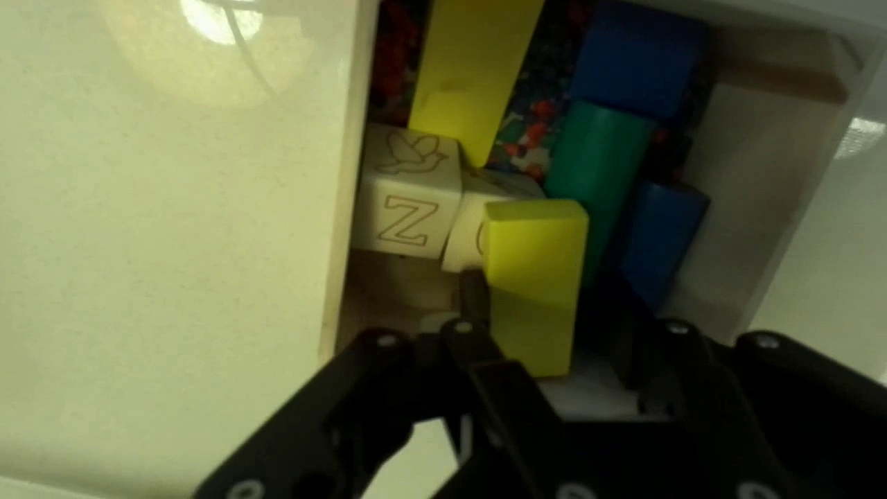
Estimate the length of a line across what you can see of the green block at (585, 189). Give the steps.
Actual size ≈ 2.7 cm
Endpoints: (547, 173), (623, 205)
Apparent size = √((623 - 547)² + (205 - 173)²) = 82 px
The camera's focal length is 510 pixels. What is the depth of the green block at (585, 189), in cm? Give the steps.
Distance = focal length × actual size / apparent size = 510 × 2.7 / 82 = 16.8 cm
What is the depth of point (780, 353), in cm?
11.3
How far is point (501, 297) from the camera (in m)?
0.15
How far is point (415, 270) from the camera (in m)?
0.18
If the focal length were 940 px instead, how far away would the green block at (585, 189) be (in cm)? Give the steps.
Distance = focal length × actual size / apparent size = 940 × 2.7 / 82 = 31.0 cm
